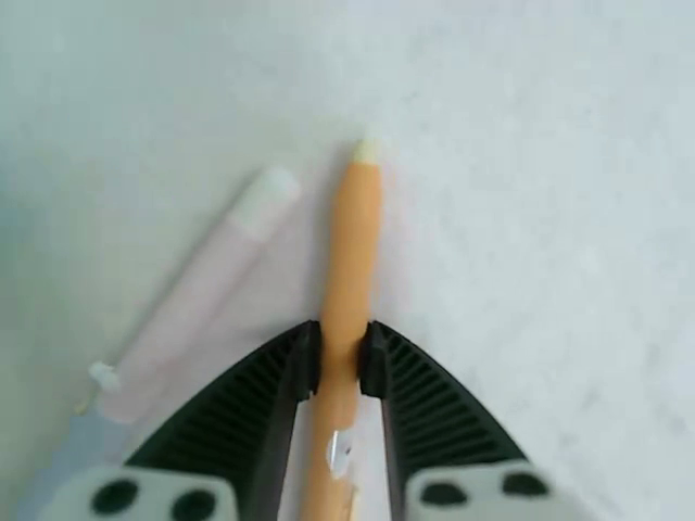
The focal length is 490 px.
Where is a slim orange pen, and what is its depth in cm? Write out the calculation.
Position in the image: (354, 239)
Opposite edges: (321, 330), (364, 334)
Size in the image = sqrt((364 - 321)^2 + (334 - 330)^2) = 43 px
True size ≈ 1.1 cm
Depth = focal length * true size / size in the image = 490 * 1.1 / 43 = 12.5 cm
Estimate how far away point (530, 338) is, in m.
0.129
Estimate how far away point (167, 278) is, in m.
0.126
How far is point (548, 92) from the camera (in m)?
0.115
